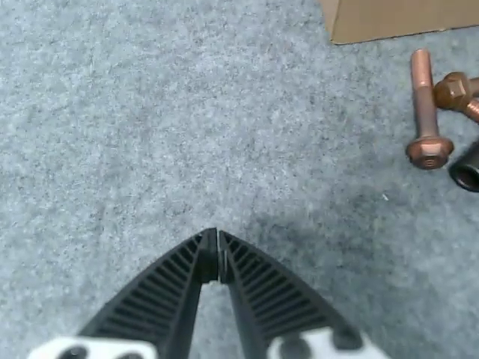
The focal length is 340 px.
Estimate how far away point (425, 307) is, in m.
0.152
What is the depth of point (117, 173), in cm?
19.2
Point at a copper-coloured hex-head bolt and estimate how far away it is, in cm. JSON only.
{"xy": [456, 90], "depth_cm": 17.5}
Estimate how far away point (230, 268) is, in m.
0.107
